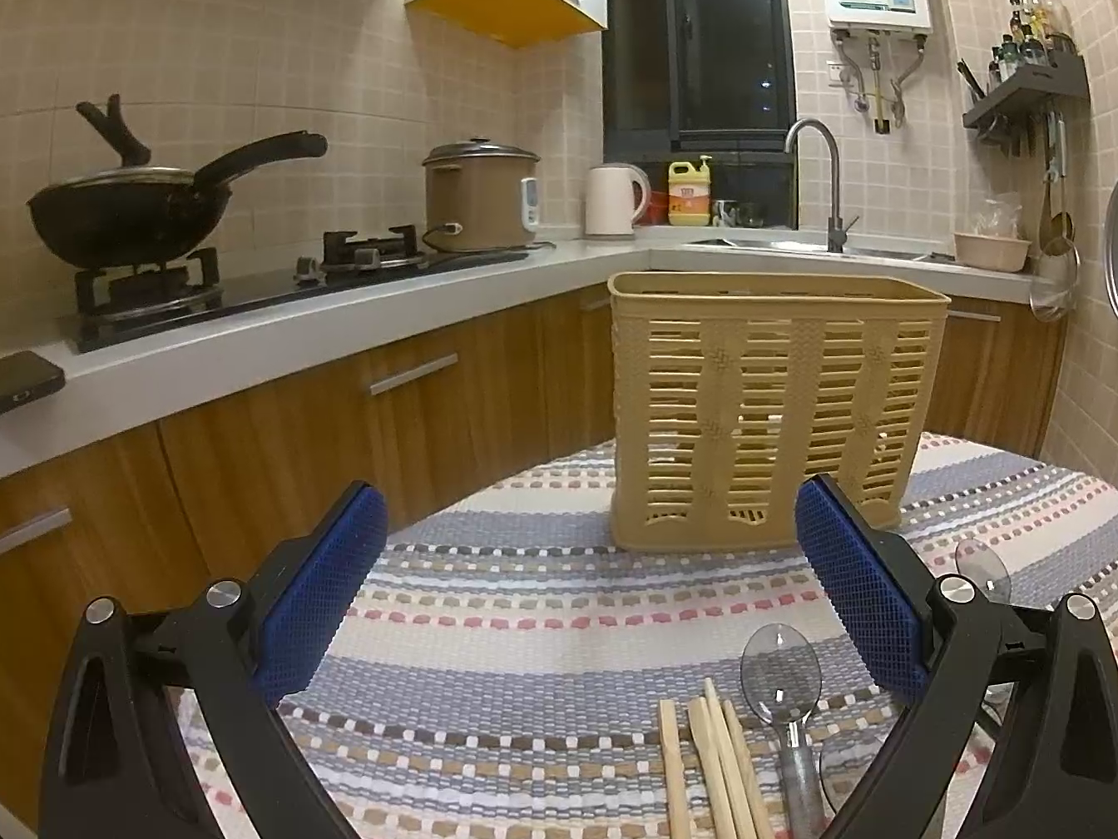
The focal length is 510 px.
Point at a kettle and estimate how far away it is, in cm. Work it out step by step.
Position in the image: (613, 210)
Opposite edges: (585, 200), (649, 200)
Span in pixels = 649 − 585 = 64 px
Real span ≈ 20.3 cm
Depth = focal length × real span / span in pixels = 510 × 20.3 / 64 = 161.8 cm
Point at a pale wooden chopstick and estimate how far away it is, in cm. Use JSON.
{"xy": [668, 709], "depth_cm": 16.8}
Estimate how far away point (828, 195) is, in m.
1.462
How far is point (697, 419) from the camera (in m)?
0.247
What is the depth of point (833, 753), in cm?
13.4
